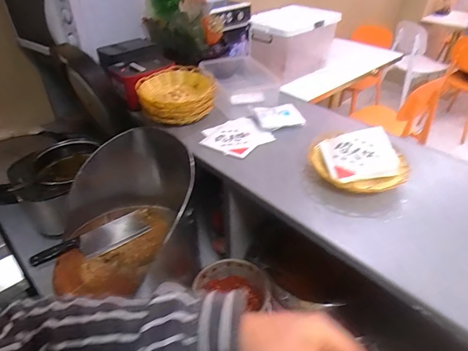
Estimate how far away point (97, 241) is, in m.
0.88
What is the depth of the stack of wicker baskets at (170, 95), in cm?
90.3
